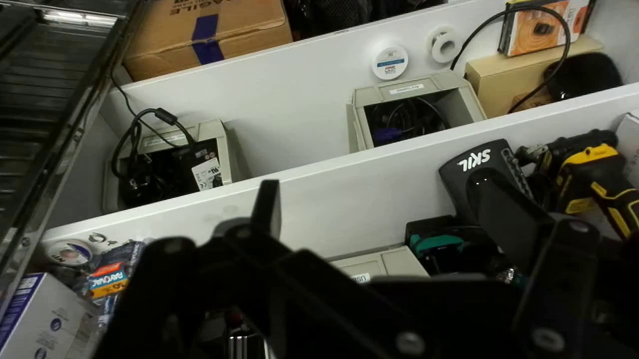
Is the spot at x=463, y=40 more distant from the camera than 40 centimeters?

Yes.

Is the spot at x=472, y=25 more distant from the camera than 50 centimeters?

Yes.

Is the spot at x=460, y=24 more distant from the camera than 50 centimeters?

Yes.

